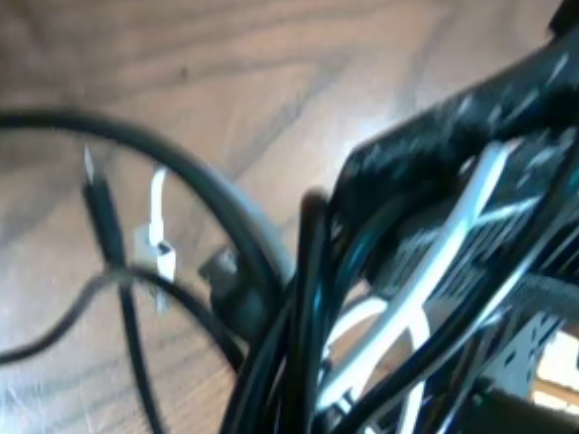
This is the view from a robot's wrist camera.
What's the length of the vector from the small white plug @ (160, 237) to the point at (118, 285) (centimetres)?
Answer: About 2.1 cm apart.
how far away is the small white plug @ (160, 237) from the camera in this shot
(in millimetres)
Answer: The camera is 217 mm from the small white plug @ (160, 237).
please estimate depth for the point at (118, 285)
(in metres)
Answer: Approximately 0.210 m.
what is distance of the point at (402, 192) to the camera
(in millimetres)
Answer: The depth is 96 mm.
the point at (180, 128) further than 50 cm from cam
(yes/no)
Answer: No.
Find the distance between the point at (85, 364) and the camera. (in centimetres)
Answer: About 20.7 cm from the camera.
